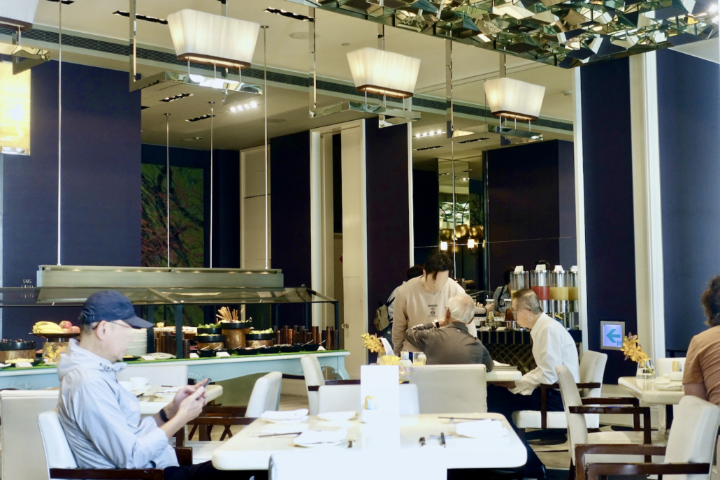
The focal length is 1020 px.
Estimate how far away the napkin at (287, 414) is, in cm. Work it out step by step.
Endpoints: (260, 417), (307, 413)
Physical size ≈ 18.4 cm
Size in pixels = sqrt((307 - 260)^2 + (417 - 413)^2) = 47 px
Distance = focal length * physical size / size in pixels = 1020 * 18.4 / 47 = 399.3 cm
